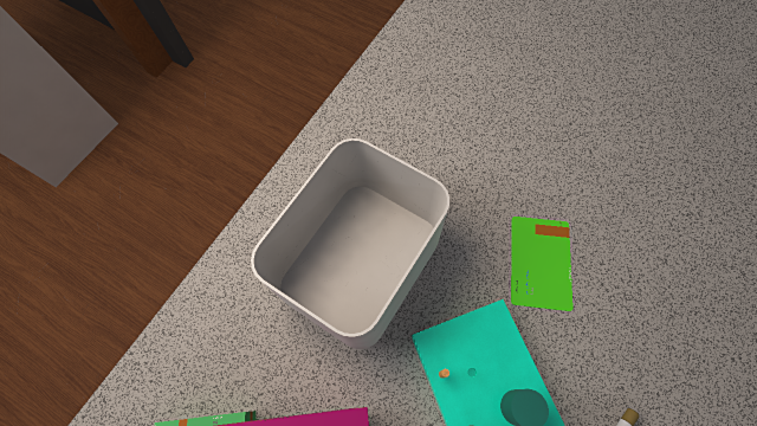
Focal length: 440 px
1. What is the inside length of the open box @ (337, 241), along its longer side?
5.3 inches.
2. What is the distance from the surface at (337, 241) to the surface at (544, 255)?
7.7 inches.
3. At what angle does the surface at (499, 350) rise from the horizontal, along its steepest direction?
0 deg.
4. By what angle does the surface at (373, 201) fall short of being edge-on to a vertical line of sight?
90 deg.
